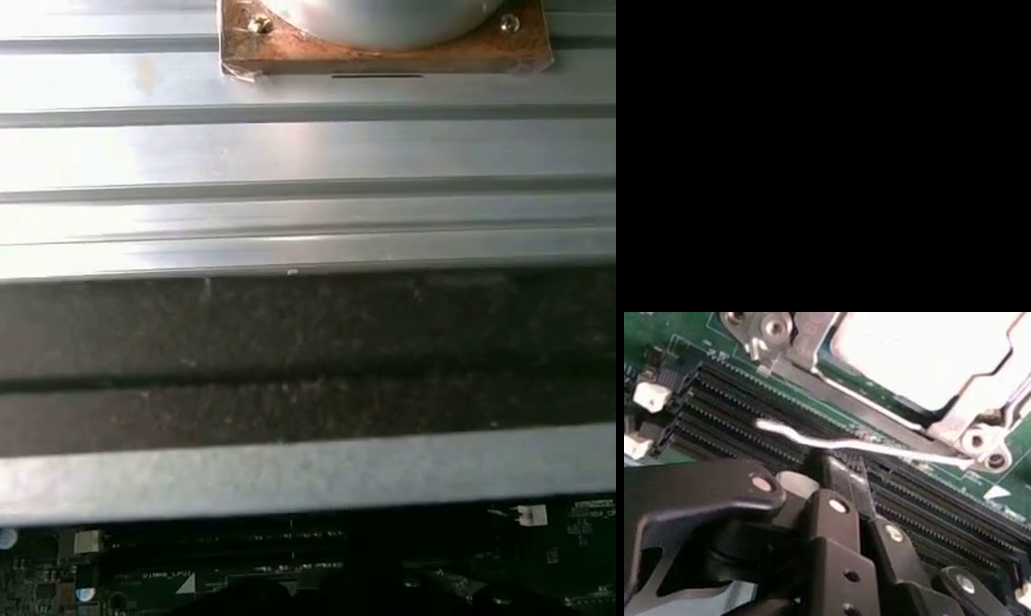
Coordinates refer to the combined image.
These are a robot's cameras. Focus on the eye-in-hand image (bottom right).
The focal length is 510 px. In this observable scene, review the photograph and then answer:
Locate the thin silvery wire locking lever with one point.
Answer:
(917, 454)

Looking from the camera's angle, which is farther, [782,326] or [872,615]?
[782,326]

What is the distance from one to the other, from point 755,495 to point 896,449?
7.1 cm

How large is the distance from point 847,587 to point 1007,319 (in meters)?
0.089

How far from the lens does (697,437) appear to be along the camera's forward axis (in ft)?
0.574

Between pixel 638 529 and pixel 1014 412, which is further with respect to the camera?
pixel 1014 412

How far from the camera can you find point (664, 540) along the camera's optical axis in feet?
0.304

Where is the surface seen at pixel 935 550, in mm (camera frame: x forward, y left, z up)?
(191, -40, -32)

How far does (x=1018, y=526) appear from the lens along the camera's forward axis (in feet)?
0.600

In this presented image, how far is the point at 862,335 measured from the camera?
145 mm

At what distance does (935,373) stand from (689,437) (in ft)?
0.274

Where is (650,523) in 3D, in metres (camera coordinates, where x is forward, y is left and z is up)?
(0.086, 0.030, -0.010)

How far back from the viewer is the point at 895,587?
10.6cm

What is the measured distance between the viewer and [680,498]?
0.095 metres

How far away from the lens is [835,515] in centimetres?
11.8

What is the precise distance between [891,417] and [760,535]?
2.71 inches

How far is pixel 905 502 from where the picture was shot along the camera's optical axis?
181 mm

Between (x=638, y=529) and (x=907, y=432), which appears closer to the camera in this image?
(x=638, y=529)
